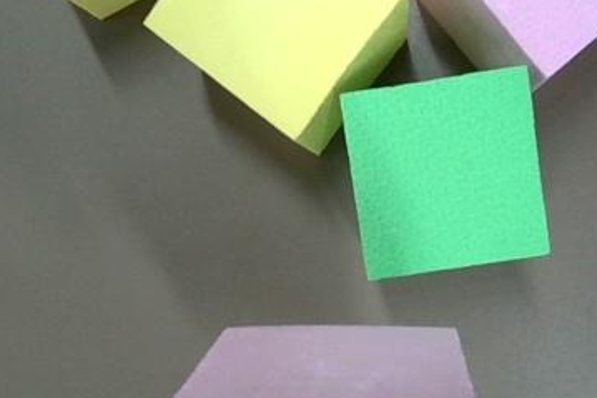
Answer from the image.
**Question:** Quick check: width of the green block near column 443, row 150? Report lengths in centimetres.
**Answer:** It measures about 5.8 cm.

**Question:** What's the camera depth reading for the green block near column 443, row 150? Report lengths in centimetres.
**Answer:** About 20.4 cm from the camera.

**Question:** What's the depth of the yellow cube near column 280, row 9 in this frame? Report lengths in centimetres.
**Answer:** About 20.2 cm from the camera.

